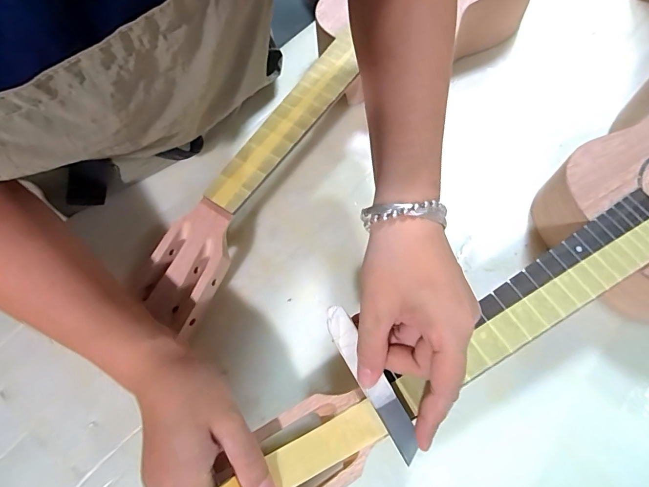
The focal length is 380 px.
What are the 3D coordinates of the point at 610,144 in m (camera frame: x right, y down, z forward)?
(0.233, -0.080, 0.313)

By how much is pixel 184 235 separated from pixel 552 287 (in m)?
0.288

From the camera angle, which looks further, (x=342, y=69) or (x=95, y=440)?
(x=342, y=69)

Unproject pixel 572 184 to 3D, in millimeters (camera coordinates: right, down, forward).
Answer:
(195, -46, 302)

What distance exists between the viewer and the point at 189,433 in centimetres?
22.5

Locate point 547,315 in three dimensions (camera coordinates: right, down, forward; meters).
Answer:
(0.151, 0.049, 0.261)

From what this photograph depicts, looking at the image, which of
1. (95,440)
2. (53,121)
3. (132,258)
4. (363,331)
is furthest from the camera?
(132,258)

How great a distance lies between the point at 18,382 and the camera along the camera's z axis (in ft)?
1.066

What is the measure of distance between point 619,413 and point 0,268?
45.4 centimetres

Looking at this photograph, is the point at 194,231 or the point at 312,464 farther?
the point at 194,231

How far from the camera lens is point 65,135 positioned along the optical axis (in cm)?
18.7

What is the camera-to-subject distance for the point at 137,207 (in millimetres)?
384

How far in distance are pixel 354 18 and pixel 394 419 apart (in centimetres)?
28.0

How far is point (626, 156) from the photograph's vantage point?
30.8cm

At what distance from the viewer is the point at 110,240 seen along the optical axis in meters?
0.361

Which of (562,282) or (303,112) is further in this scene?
(303,112)

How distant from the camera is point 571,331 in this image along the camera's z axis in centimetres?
31.7

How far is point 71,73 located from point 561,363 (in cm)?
36.8

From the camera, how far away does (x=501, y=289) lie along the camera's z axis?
0.272 meters

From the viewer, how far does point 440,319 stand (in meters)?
0.209

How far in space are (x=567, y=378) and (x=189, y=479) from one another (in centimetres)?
28.2

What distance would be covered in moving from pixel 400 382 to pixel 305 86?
268mm

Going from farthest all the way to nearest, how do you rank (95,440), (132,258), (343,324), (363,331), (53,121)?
(132,258) > (95,440) > (343,324) > (363,331) > (53,121)
